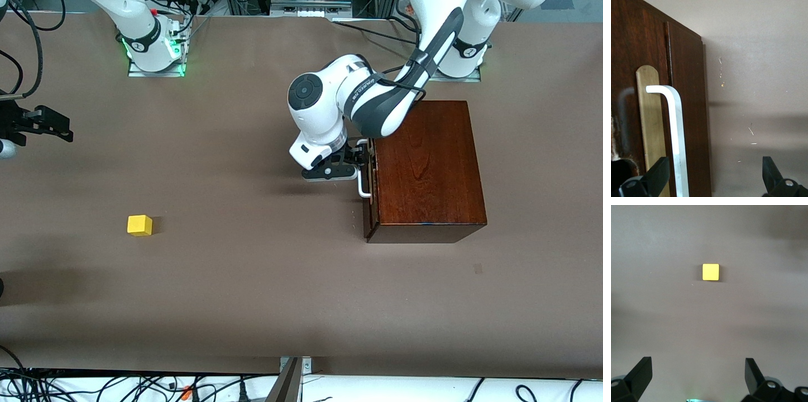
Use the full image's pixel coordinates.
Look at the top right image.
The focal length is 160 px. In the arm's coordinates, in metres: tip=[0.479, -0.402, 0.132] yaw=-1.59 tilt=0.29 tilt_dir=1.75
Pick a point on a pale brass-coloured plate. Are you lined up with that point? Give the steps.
Pale brass-coloured plate: pixel (651, 123)
Spot straight below the gripper: (741, 122)
Gap right in the picture ≈ -0.062 m
Gap up in the picture ≈ 0.040 m
Picture right, in the arm's axes = (cos(yaw), sin(yaw)) = (cos(-1.59), sin(-1.59)) = (-0.019, -1.000)
Picture up, in the arm's axes = (-sin(yaw), cos(yaw)) = (1.000, -0.019)
Move = gap right × picture right + gap up × picture up = -0.062 × (-0.019, -1.000) + 0.040 × (1.000, -0.019) = (0.041, 0.061) m
New position = tip + move = (0.479, -0.402) + (0.041, 0.061) = (0.520, -0.341) m
Distance to move = √(0.041² + 0.061²) = 0.073 m
Lined up (within 0.02 m)? 0.073 ≥ 0.02, so no
